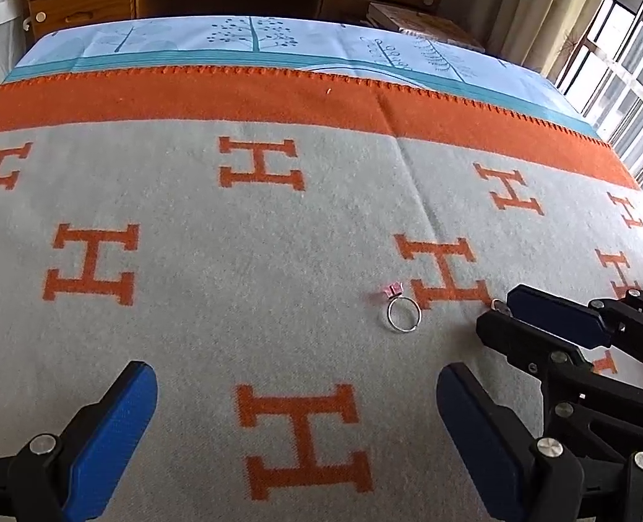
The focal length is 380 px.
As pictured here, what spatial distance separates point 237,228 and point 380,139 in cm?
12.1

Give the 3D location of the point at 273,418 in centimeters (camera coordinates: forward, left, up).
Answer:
(13.4, 1.7, -5.9)

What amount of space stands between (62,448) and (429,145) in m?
0.264

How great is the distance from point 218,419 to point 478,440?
0.300 ft

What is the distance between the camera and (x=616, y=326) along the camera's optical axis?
134 mm

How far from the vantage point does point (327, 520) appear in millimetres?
115

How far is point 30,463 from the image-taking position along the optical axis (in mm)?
56

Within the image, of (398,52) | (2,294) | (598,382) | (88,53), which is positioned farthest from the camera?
(398,52)

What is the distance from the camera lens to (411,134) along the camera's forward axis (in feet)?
0.838

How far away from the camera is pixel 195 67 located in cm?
25.9

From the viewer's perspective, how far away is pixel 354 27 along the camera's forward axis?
14.67 inches

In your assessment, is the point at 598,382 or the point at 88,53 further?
the point at 88,53

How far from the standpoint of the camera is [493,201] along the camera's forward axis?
0.234 m

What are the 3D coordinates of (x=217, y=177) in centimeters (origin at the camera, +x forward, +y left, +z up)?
(19.6, 5.5, 4.5)

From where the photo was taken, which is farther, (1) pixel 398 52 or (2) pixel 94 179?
(1) pixel 398 52

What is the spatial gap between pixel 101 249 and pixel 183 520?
0.124 m

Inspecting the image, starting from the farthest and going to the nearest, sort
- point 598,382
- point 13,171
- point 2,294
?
1. point 13,171
2. point 2,294
3. point 598,382

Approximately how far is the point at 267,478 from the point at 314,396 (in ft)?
0.121

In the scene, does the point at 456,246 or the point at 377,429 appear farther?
the point at 456,246

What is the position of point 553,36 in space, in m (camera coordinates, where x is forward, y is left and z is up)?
(0.540, -0.458, 0.429)

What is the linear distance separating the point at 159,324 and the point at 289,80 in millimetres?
210

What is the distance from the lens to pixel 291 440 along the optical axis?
13.0 centimetres

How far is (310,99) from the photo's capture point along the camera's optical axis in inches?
10.06
